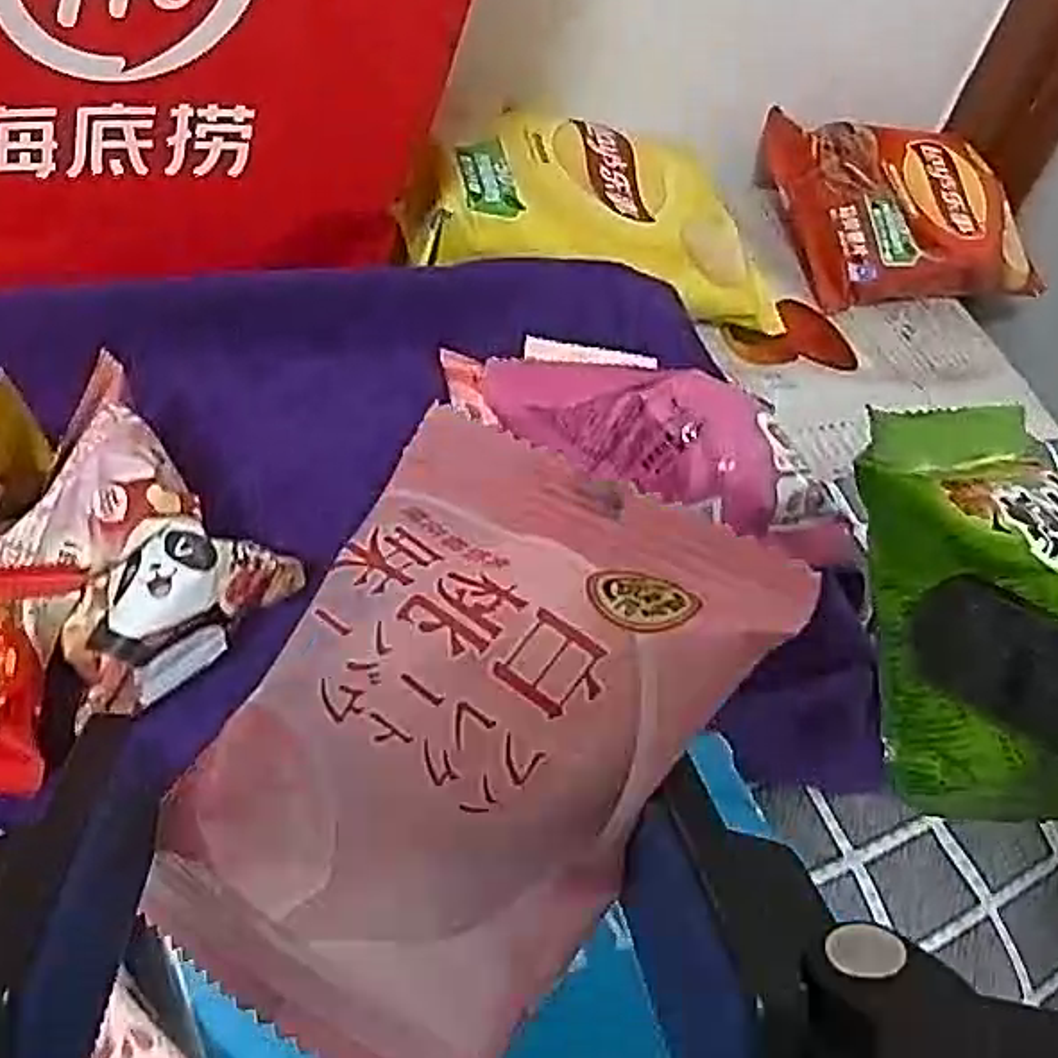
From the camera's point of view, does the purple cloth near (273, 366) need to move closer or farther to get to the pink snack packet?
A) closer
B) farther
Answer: A) closer
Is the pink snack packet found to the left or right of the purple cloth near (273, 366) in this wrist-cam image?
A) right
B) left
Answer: A) right
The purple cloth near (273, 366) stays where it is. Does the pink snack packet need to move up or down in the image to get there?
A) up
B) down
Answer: A) up
